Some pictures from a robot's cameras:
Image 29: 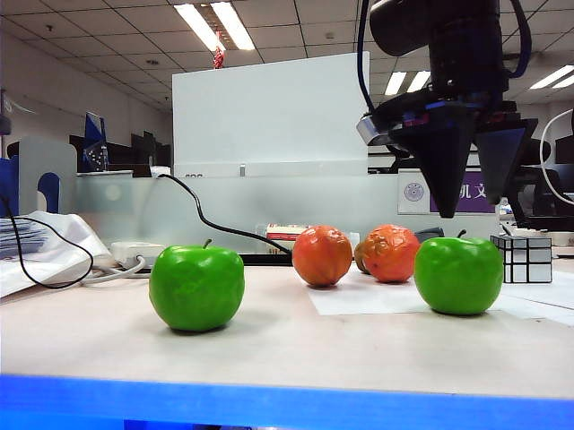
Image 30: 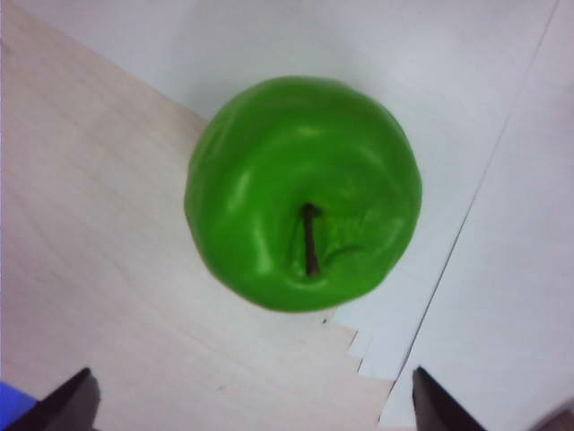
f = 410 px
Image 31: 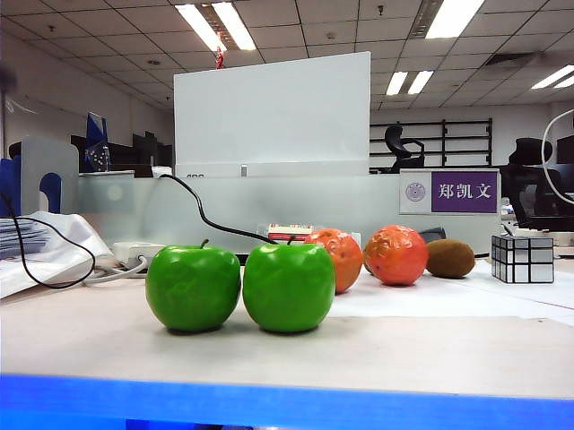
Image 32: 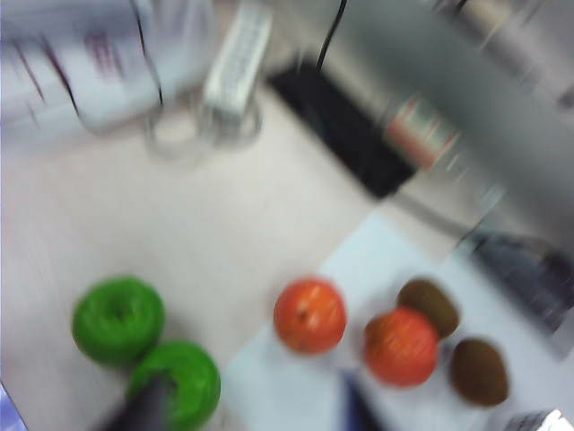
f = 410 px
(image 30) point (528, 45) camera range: 180 mm
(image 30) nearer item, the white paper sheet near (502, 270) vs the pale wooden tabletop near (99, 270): the pale wooden tabletop
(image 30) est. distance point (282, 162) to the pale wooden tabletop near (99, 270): 125 mm
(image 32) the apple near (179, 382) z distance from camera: 331 mm
